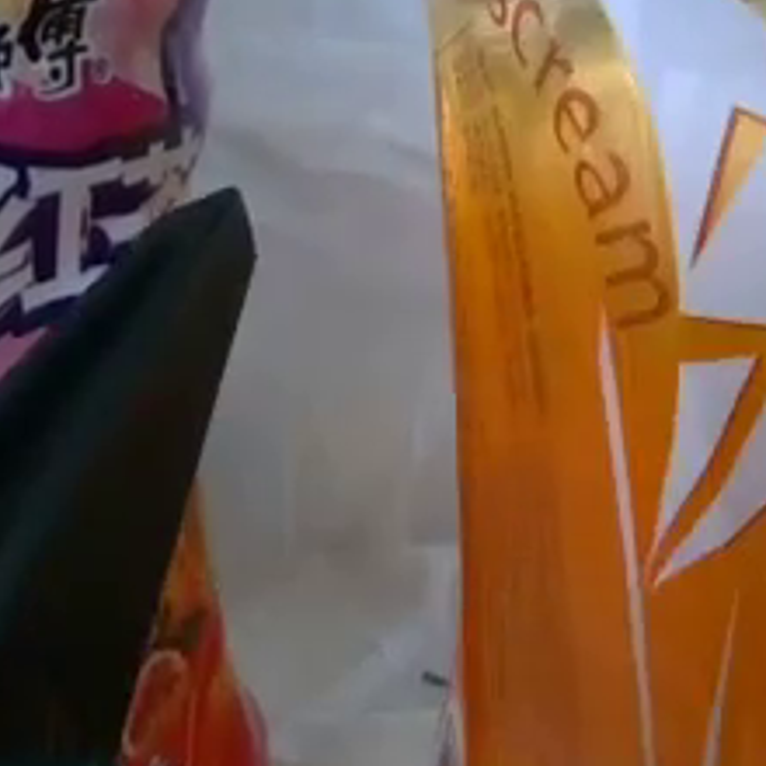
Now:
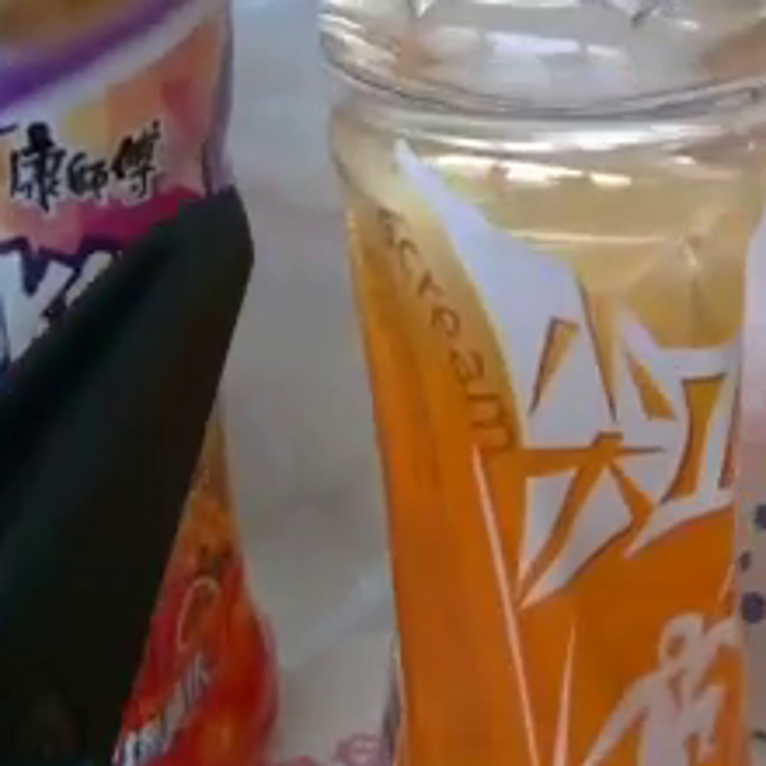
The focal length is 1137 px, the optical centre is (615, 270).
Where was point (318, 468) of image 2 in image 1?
[328, 505]
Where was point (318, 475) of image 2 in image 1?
[328, 514]
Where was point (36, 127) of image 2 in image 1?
out of view
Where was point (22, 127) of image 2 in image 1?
out of view
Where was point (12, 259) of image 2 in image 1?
out of view
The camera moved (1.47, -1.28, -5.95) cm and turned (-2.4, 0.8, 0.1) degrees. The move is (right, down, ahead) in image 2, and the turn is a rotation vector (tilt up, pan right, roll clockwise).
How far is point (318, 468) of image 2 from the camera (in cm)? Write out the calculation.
Match in image 1: (328, 505)
Lens distortion: small
Corrected for the turn = (328, 505) rotated by (2.4, -0.8, -0.1) degrees = (314, 457)
Shift in y = 457 - 468 = -11 px
Pixels from centre = 457 - 270 = 187 px
Depth = (focal length * move down - pixels from centre * move ahead) / shift = (1137 * (-1.28) - 187 * (-5.95)) / (-11) = (-1455.36 - (-1112.65)) / (-11) = -342.71 / (-11) = 31.2 cm
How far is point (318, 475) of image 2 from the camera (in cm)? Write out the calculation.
Match in image 1: (328, 514)
Lens distortion: small
Corrected for the turn = (328, 514) rotated by (2.4, -0.8, -0.1) degrees = (314, 466)
Shift in y = 466 - 475 = -9 px, too small to triangulate
Estimated depth ~ 32.6 cm
